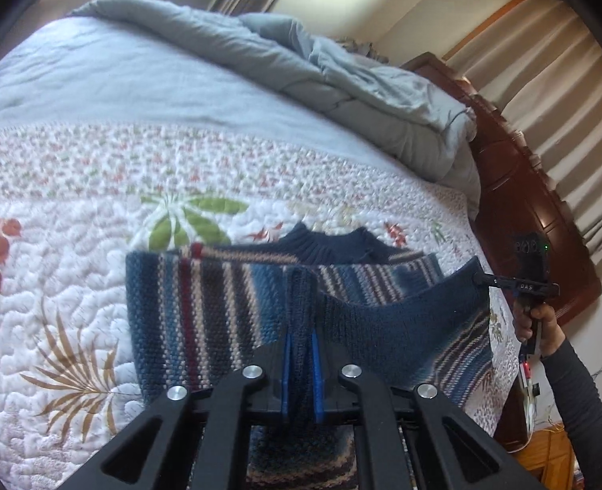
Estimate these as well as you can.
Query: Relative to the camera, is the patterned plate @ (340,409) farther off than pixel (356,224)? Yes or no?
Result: The camera can't see the patterned plate from here.
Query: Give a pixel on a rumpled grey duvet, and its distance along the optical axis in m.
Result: (340,76), 0.591 meters
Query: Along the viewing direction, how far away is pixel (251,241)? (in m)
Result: Approx. 0.270 meters
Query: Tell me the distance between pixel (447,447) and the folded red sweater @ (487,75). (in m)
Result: I can't spot any folded red sweater.
